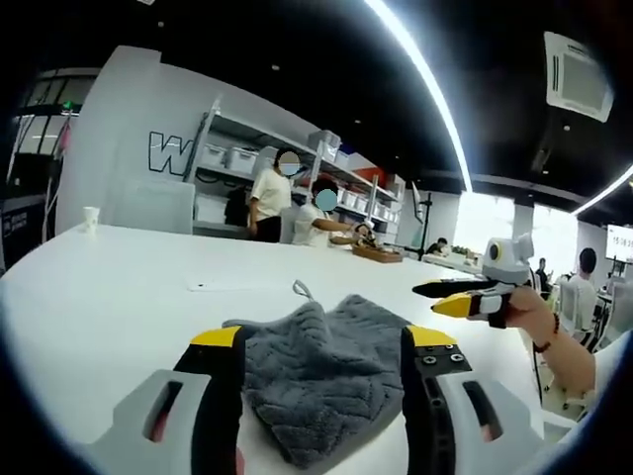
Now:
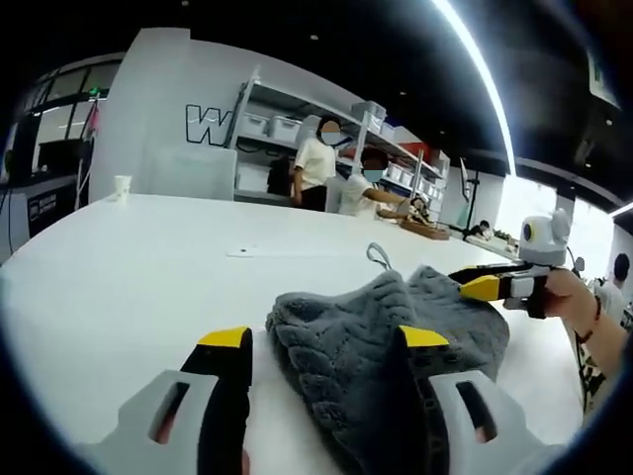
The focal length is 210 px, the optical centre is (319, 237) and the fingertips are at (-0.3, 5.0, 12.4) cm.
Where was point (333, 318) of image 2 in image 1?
[262, 337]
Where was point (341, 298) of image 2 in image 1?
[271, 323]
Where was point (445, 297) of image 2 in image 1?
[368, 319]
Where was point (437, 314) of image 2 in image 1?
[354, 334]
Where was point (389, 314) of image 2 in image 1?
[304, 334]
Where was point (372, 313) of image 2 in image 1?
[294, 334]
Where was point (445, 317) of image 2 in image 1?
[362, 336]
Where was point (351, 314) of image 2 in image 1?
[278, 335]
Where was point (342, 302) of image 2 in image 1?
[272, 326]
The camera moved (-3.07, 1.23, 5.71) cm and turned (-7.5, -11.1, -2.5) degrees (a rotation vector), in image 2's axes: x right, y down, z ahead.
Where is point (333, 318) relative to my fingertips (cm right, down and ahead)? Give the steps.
In image 1: (262, 337)
Lens distortion: too large to triangulate
Depth ≈ 13.8 cm
Right of the camera ≈ 1.0 cm
Down from the camera ≈ 5.6 cm
From the fingertips = (right, down, depth) − fingertips = (1.0, 5.6, 13.8) − (-0.3, 5.0, 12.4) = (1.3, 0.6, 1.4) cm
Between the fingers? maybe
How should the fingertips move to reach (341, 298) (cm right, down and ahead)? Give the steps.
In image 1: (271, 323)
Lens distortion: too large to triangulate
Depth ≈ 16.4 cm
Right of the camera ≈ 1.8 cm
Down from the camera ≈ 4.9 cm
From the fingertips = (right, down, depth) − fingertips = (1.8, 4.9, 16.4) − (-0.3, 5.0, 12.4) = (2.1, -0.1, 4.0) cm
Between the fingers? no
